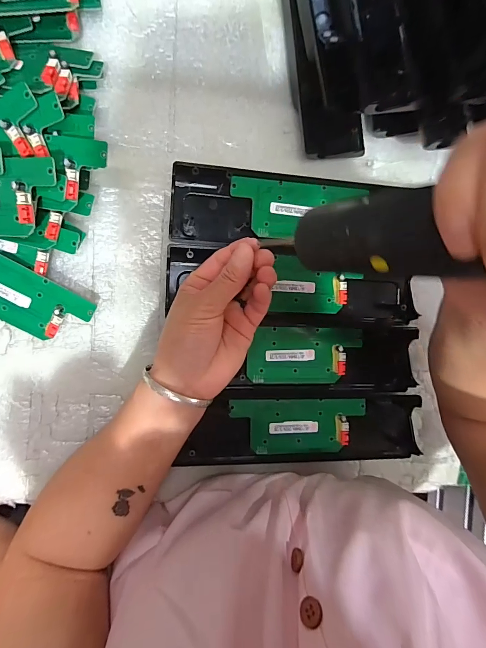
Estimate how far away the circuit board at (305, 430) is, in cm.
31.3
